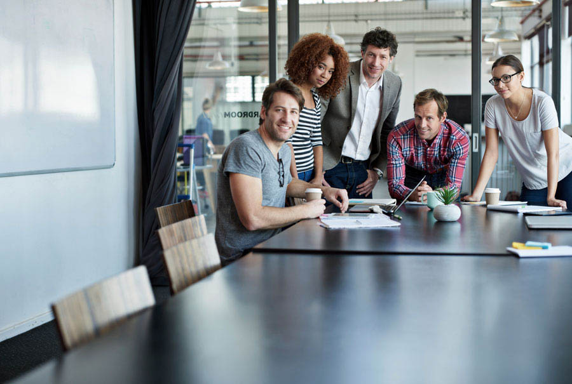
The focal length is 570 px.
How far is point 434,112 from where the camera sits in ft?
10.1

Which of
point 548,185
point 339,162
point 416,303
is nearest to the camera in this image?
point 416,303

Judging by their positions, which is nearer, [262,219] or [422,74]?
[262,219]

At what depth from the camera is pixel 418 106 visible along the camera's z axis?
10.2ft

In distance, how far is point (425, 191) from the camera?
310cm

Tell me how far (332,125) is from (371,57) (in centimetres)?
53

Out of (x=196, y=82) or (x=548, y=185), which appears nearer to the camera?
(x=548, y=185)

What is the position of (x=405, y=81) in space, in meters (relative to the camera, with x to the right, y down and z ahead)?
(2.95, -2.74, 14.09)

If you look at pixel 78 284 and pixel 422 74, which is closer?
pixel 78 284

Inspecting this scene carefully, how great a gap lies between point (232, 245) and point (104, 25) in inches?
93.7

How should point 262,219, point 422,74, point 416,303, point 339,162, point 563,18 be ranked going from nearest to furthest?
point 416,303 < point 262,219 < point 339,162 < point 563,18 < point 422,74

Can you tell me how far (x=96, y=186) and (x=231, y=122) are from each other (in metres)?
1.44

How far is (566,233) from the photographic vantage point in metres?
2.04

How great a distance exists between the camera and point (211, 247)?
161cm

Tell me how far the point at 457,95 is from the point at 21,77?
3403 millimetres

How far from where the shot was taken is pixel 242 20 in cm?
499

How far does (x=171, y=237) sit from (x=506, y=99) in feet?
7.14

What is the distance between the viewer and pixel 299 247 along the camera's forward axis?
1768mm

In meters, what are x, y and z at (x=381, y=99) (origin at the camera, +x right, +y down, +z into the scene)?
(0.61, -0.59, 3.64)

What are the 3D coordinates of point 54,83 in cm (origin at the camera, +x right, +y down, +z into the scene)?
(-138, -65, 339)

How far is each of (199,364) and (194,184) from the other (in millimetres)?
4195

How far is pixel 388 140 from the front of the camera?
3307 millimetres

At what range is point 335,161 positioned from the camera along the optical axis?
3.66 m
